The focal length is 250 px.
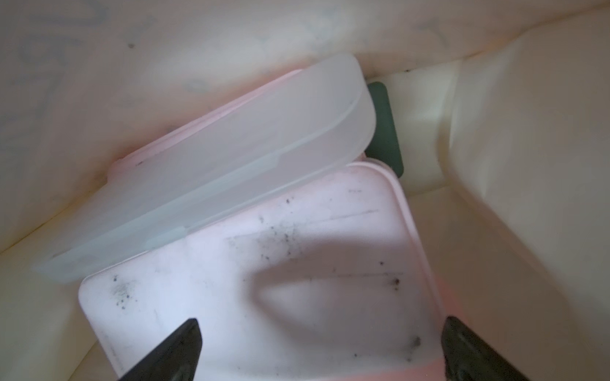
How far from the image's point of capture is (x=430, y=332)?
10.0cm

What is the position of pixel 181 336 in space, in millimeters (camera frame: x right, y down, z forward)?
(-42, 46, 85)

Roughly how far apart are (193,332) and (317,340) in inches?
2.14

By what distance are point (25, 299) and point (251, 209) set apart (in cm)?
16.5

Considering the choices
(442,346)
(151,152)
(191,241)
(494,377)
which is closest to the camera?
(494,377)

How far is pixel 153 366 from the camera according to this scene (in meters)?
0.072

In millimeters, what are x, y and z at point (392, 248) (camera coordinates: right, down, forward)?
(36, 23, 100)

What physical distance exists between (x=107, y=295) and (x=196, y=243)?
0.072 metres

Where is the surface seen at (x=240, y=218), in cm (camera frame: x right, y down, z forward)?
(-3.1, 1.2, 11.9)

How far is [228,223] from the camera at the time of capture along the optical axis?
0.121m

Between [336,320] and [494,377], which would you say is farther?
[336,320]

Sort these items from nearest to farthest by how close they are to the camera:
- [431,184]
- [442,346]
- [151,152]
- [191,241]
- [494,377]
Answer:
[494,377] < [442,346] < [191,241] < [151,152] < [431,184]

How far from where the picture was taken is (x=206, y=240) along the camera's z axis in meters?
0.126

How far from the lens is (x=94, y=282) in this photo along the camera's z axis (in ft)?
0.499

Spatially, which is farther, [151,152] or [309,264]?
[151,152]

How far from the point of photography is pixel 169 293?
0.136 meters

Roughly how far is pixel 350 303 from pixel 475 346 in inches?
1.86

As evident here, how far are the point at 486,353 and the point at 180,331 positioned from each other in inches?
3.91

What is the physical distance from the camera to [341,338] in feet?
0.362

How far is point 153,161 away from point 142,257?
0.203 ft

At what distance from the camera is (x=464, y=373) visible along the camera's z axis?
0.080m

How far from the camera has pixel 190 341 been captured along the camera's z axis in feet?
0.296

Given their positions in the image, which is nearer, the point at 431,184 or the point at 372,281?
the point at 372,281
